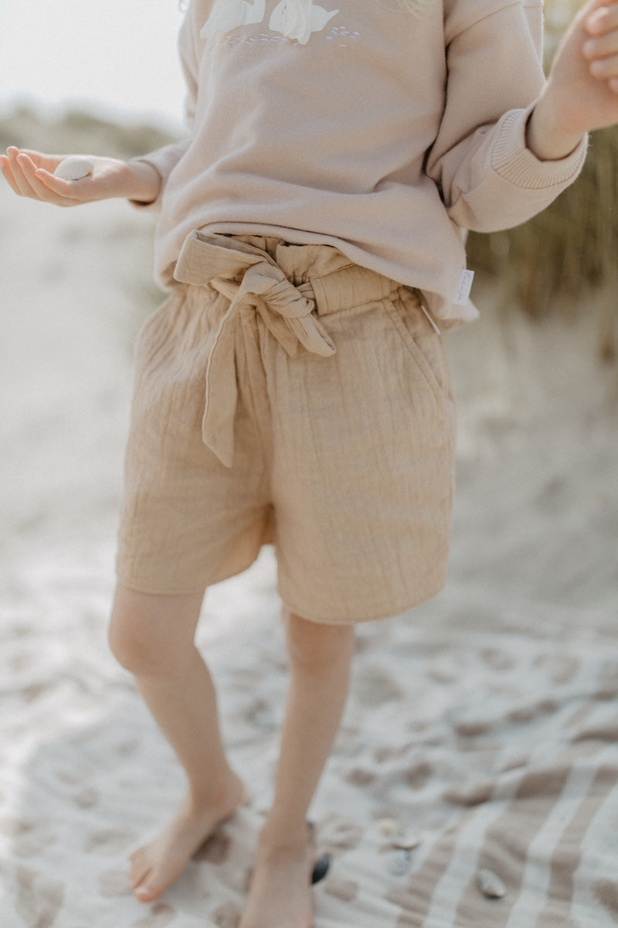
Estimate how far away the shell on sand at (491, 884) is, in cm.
128.4
